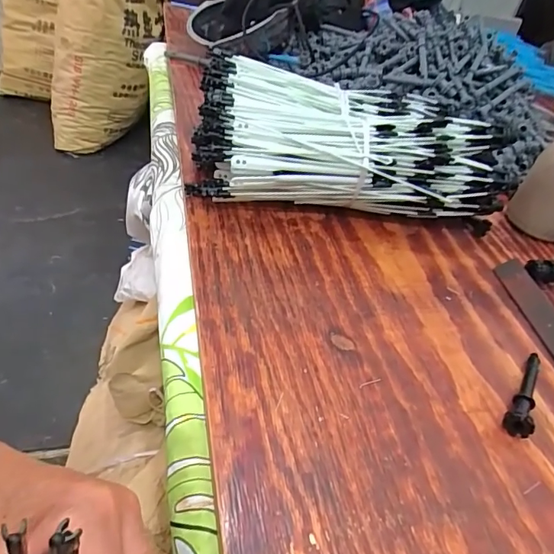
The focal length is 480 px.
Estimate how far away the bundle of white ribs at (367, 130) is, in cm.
55.1
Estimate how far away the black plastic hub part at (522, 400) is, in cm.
38.3
